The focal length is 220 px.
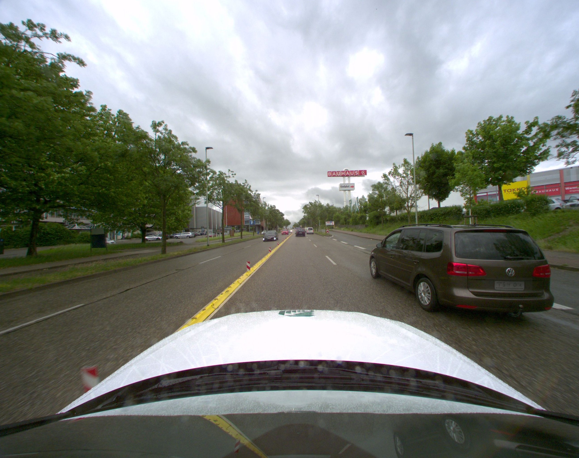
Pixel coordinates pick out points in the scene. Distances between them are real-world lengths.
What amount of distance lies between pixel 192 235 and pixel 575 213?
60.9m

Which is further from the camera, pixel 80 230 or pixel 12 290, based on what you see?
pixel 80 230

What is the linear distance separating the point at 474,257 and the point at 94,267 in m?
13.4

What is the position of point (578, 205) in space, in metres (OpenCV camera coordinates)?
(18.75, -1.45, 14.26)

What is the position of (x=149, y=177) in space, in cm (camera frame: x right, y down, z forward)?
(-881, -303, 1325)

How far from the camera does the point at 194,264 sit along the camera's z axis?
10.9m

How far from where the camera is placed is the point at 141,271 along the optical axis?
9699mm

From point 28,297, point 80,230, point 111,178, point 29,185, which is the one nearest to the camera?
point 28,297

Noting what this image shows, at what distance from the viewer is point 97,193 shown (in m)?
15.8

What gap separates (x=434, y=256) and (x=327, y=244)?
16.9 metres

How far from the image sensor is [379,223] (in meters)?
40.2

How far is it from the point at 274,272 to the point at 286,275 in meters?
0.65

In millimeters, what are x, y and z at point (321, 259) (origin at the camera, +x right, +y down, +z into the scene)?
(1356, 1562, 10675)

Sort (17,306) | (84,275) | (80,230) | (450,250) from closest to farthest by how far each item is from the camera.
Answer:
(450,250), (17,306), (84,275), (80,230)

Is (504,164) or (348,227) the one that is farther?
(348,227)

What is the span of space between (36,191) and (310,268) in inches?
660

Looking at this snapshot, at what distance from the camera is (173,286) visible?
20.8 feet

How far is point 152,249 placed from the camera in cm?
2406

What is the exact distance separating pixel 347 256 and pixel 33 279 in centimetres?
1266

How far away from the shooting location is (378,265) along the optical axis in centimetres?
624

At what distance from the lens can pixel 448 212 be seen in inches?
883

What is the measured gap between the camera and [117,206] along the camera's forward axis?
18.5 m
